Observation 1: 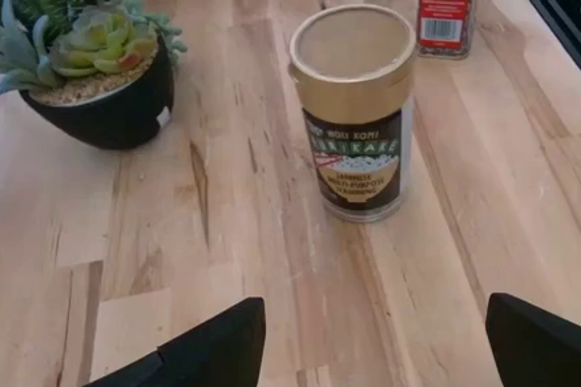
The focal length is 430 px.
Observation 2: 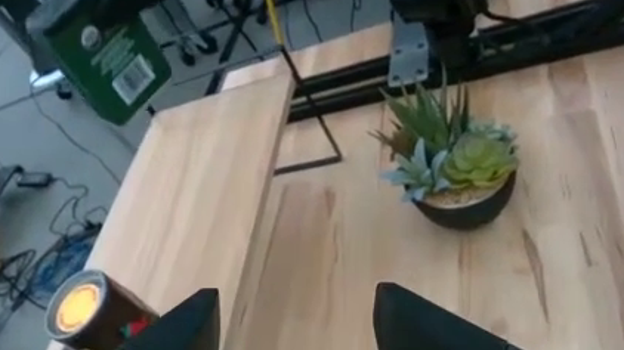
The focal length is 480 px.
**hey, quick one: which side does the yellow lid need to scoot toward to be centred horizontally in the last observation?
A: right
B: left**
A: right

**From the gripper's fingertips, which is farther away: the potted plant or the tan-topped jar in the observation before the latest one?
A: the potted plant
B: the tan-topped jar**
A: the potted plant

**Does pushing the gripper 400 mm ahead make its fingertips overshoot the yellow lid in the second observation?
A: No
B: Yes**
B: Yes

